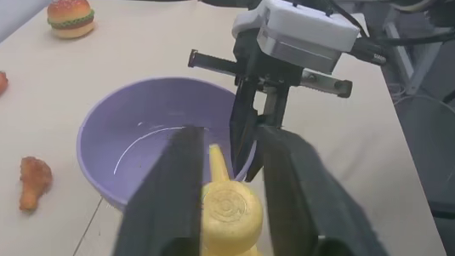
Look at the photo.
The picture puts the toy drumstick @ [34, 178] at a depth of 37.9 centimetres.
A grasp on the toy drumstick @ [34, 178] requires a jaw opening of about 3.1 centimetres.
